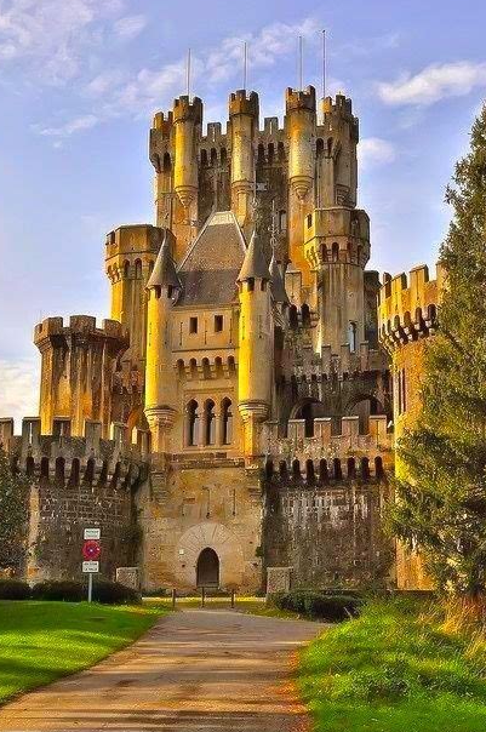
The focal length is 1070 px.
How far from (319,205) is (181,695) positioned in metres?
62.7

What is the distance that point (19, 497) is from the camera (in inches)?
1708

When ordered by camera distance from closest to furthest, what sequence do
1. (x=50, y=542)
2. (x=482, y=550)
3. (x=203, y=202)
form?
(x=482, y=550), (x=50, y=542), (x=203, y=202)

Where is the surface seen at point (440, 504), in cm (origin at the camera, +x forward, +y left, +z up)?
(3072, -569, -400)

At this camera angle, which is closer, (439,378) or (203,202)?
(439,378)

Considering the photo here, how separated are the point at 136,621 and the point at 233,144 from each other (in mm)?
52829

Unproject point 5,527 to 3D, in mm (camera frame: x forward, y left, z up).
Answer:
(38633, 8617, -5869)

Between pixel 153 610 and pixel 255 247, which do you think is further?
pixel 255 247

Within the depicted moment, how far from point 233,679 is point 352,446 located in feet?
102

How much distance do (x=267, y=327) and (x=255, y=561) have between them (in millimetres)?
12027

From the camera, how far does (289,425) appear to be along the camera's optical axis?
52.8 metres

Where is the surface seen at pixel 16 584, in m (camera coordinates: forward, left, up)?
(42.66, 9.08, -8.76)

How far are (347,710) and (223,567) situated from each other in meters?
36.4

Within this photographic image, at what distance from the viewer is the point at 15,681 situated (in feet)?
63.7

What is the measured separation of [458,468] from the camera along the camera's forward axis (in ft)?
99.5

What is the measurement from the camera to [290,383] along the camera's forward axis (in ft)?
193

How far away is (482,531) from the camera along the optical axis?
2933 cm

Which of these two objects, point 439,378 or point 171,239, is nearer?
point 439,378

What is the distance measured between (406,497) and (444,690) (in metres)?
14.4

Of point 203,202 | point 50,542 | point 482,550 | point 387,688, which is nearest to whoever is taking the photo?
point 387,688

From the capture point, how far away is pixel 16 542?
142 ft

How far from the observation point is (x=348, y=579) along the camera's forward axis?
49.5 metres

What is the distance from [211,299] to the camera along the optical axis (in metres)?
57.3
